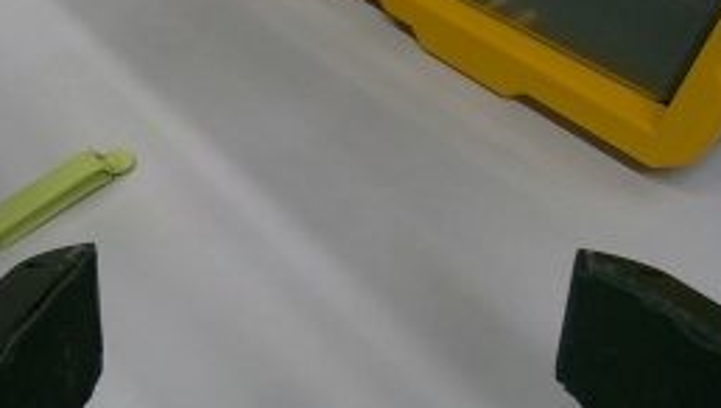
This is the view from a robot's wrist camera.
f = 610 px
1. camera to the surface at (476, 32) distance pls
10.9 inches.
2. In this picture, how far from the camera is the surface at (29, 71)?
11.4 inches.
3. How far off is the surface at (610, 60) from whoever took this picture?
9.9 inches.
